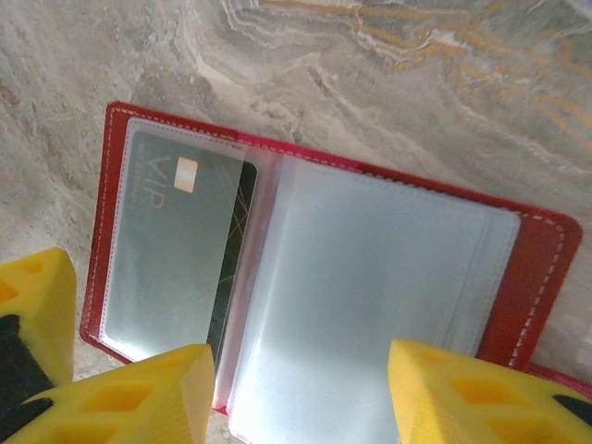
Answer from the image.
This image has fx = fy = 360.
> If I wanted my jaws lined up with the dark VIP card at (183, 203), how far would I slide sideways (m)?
0.042 metres to the left, roughly.
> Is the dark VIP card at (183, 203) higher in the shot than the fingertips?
Yes.
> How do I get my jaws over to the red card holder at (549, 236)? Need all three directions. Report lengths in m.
0.065 metres to the right, 0.029 metres up and 0.013 metres forward, gripper frame.
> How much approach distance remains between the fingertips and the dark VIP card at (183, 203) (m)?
Roughly 0.053 metres ahead of the tips.
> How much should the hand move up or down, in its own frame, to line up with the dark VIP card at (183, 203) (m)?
The dark VIP card at (183, 203) is 0.022 metres up.
